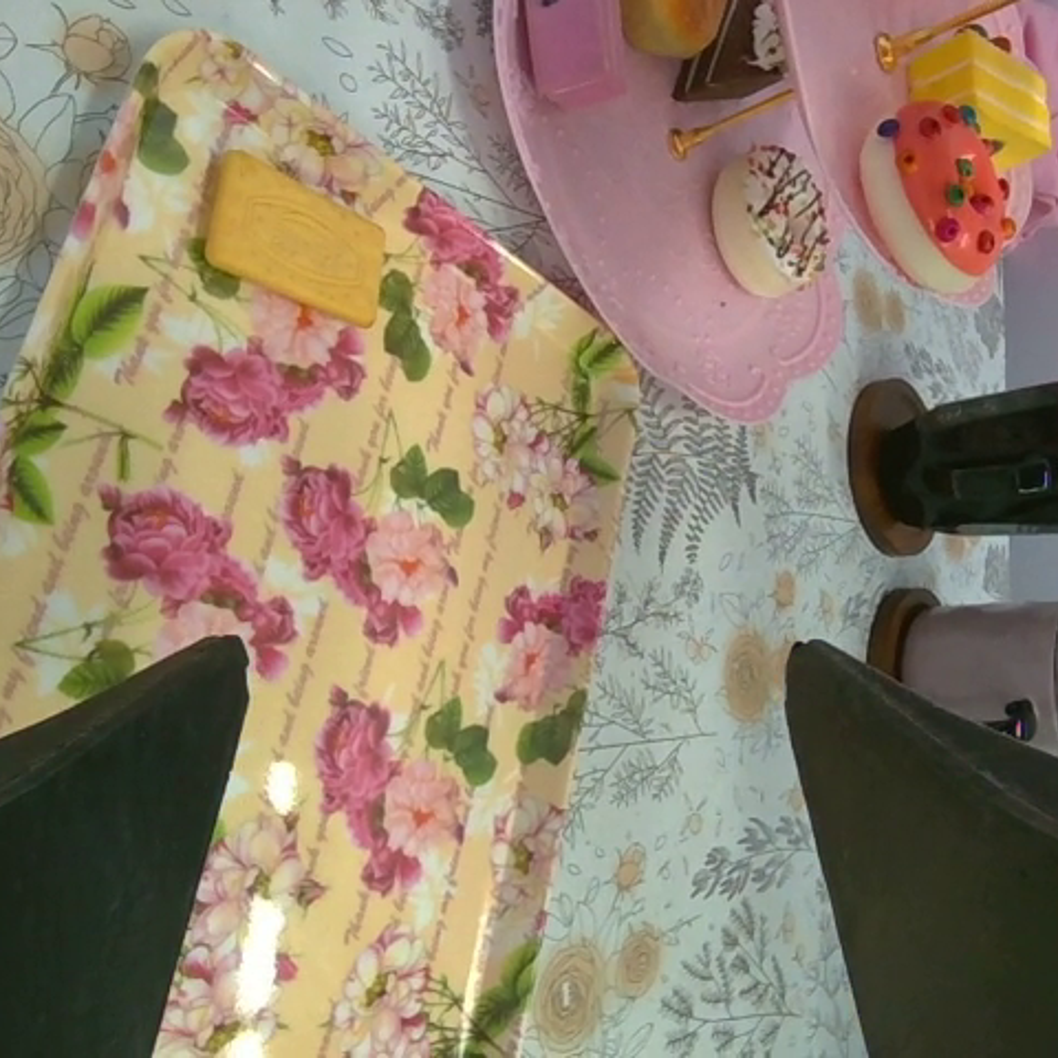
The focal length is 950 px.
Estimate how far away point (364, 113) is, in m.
0.313
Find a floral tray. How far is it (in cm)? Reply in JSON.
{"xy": [270, 474], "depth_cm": 27.4}
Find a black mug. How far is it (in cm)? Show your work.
Pixel: (1003, 463)
Endpoints: (991, 395), (1015, 534)
Apparent span = sqrt((1015 - 991)**2 + (534 - 395)**2) = 141 px
Actual span ~ 7.6 cm
Distance from the camera = focal length * actual span / apparent span = 950 * 7.6 / 141 = 51.2 cm
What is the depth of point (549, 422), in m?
0.362
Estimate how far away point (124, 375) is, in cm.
24.7
